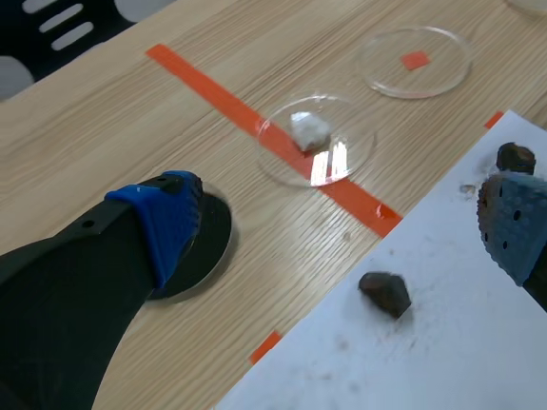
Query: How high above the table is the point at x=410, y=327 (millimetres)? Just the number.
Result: 0
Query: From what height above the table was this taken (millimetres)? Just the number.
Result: 211
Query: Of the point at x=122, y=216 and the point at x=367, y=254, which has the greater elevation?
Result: point at x=122, y=216
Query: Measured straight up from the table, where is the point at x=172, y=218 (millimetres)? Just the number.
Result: 133
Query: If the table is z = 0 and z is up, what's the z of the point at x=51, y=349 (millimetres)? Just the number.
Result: 149
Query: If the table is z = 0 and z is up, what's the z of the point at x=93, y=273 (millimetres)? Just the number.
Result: 148
